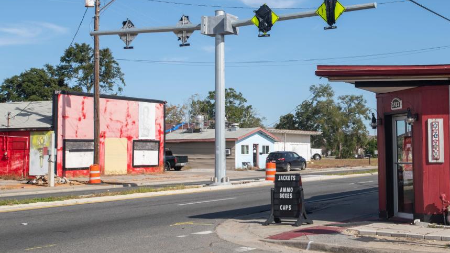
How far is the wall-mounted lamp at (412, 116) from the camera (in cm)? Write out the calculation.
Opposite edges: (410, 108), (410, 124)
Actual span ≈ 34.4 cm
Apparent span = 124 − 108 = 16 px
Focal length ≈ 530 px
Depth = focal length × actual span ÷ apparent span = 530 × 34.4 ÷ 16 = 1139.5 cm
